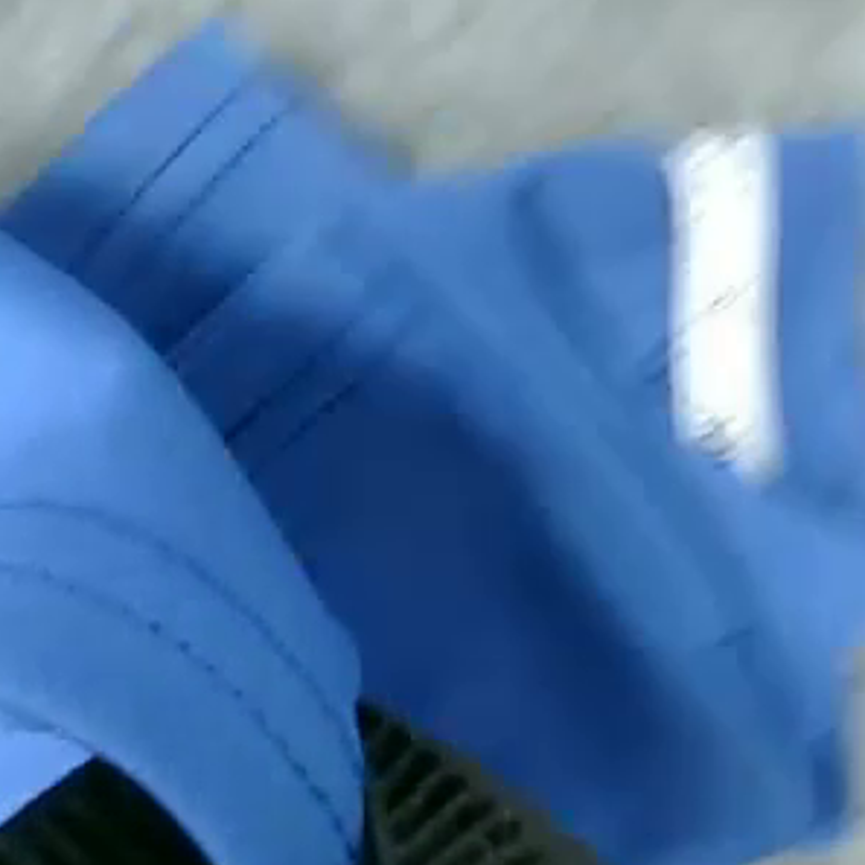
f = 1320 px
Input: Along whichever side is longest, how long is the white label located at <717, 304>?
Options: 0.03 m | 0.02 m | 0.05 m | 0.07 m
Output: 0.05 m
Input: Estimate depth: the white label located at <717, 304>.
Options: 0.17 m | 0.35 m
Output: 0.17 m
